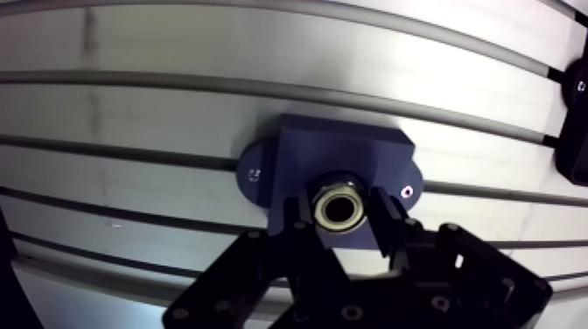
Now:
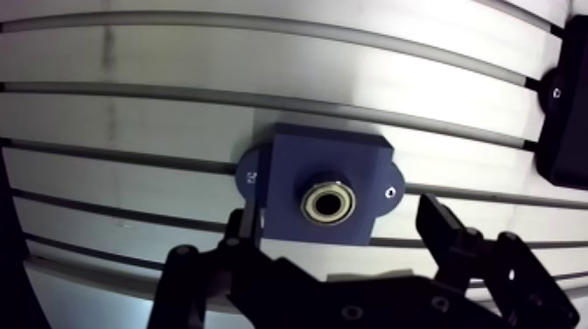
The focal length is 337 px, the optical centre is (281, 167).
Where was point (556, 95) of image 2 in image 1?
[580, 89]
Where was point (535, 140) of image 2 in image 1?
[556, 135]
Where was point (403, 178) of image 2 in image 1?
[422, 176]
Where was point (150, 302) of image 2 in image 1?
[141, 304]
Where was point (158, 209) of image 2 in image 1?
[149, 208]
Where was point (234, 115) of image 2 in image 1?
[232, 105]
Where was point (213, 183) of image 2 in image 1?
[209, 180]
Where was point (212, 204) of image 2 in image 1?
[209, 203]
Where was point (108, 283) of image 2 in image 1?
[99, 285]
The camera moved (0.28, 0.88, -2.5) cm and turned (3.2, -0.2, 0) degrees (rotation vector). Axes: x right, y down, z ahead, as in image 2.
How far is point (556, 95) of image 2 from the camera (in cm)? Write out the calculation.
Same point in image 1: (580, 89)
Lens distortion: too large to triangulate
Depth: about 19.5 cm
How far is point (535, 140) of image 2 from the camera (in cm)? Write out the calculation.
Same point in image 1: (556, 135)
Lens distortion: too large to triangulate
Depth: about 22.1 cm
